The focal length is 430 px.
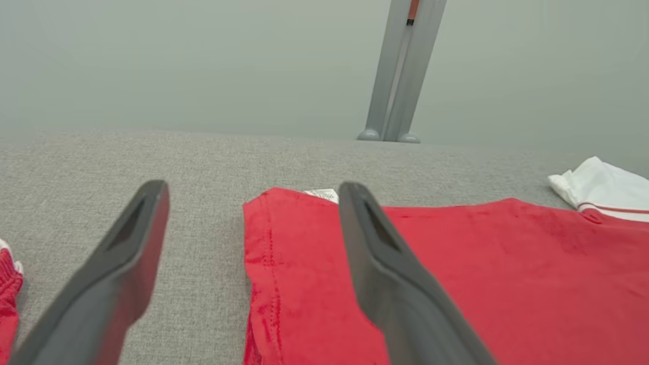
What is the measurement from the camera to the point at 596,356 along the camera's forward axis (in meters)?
0.256

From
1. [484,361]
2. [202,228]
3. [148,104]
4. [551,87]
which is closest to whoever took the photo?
[484,361]

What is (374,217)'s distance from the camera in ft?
0.324

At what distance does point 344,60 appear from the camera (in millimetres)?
707

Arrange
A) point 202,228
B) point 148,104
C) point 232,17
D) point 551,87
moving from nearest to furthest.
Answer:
point 202,228 < point 232,17 < point 148,104 < point 551,87

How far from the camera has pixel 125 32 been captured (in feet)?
2.048

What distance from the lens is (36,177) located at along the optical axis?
319 millimetres

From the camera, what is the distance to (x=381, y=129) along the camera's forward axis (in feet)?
2.576

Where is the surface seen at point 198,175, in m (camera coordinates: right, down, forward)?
(-0.106, -0.006, 0.348)

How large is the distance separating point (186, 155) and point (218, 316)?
0.627 feet

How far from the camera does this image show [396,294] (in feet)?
0.270

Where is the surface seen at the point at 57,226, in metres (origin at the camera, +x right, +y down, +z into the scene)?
(-0.188, 0.032, 0.271)

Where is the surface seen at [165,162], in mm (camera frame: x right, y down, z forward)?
(-142, -19, 363)

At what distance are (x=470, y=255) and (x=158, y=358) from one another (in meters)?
0.210

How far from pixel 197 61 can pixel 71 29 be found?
20.8 centimetres

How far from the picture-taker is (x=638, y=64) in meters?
0.770

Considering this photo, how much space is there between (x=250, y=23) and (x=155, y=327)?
0.542 m

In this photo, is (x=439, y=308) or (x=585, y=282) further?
(x=585, y=282)

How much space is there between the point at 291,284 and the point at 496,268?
0.140 metres

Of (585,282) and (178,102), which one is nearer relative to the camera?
(585,282)

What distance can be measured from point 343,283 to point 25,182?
0.270 metres

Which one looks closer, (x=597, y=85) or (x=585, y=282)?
(x=585, y=282)

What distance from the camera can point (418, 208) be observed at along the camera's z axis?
0.346 metres
